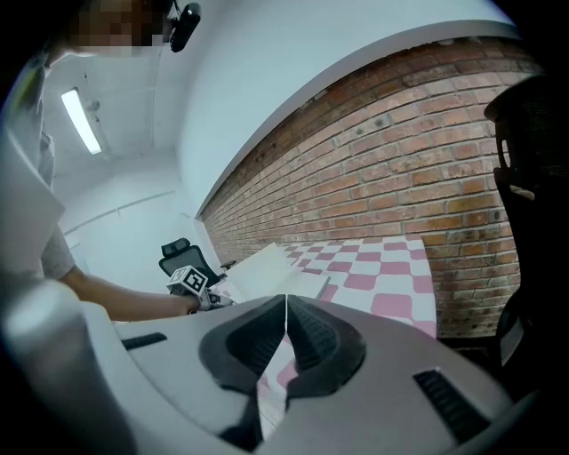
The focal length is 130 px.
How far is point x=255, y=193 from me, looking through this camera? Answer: 100.0 centimetres
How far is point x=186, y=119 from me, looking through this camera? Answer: 128.2 centimetres
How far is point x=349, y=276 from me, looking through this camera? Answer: 36.3 centimetres
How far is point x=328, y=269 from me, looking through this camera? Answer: 44.5 centimetres
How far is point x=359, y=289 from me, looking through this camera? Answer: 29.9 centimetres
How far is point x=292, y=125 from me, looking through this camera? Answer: 60.0 centimetres
